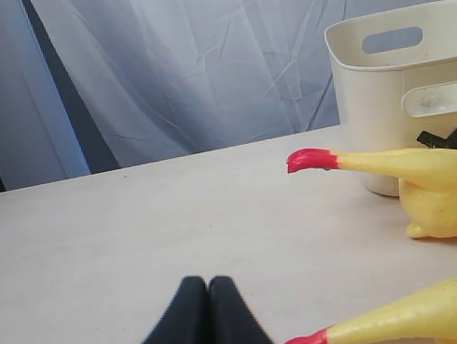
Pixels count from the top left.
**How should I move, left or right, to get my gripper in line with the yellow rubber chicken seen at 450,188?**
Right

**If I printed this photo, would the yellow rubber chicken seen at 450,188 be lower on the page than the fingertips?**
No

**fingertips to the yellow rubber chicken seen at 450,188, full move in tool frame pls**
Right by 0.201 m, down by 0.064 m, forward by 0.255 m

